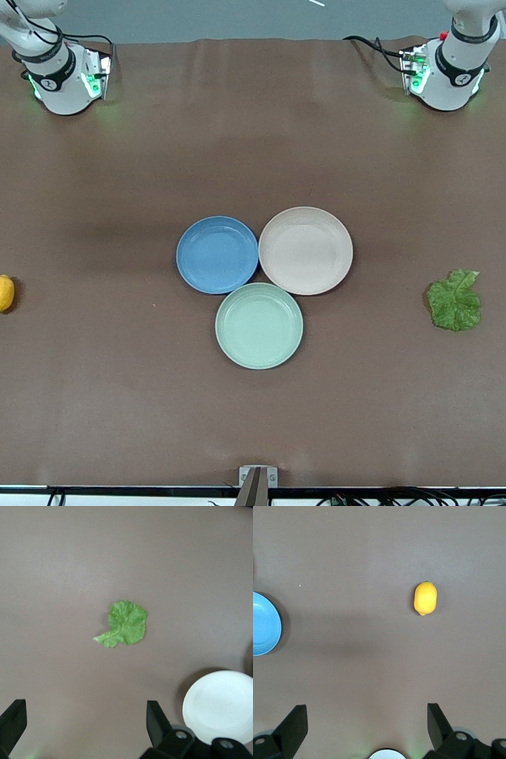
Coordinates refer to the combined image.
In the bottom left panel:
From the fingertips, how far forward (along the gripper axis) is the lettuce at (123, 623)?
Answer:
43.9 cm
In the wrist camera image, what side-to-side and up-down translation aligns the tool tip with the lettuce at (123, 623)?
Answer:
8.1 cm to the right, then 5.6 cm up
